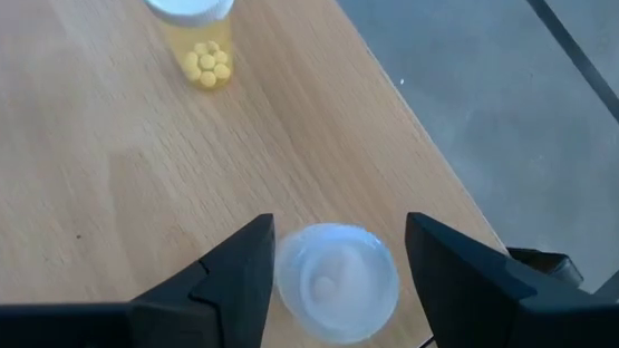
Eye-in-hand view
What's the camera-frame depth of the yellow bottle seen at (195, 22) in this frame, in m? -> I'd estimate 0.11 metres.
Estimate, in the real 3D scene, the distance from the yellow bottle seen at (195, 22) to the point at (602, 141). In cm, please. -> Approximately 174 centimetres.
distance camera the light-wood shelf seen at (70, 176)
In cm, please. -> Depth: 15 centimetres.
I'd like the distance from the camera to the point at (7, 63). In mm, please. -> It's 152 millimetres away.
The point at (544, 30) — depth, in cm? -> About 143 centimetres from the camera.
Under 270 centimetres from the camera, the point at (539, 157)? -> Yes.
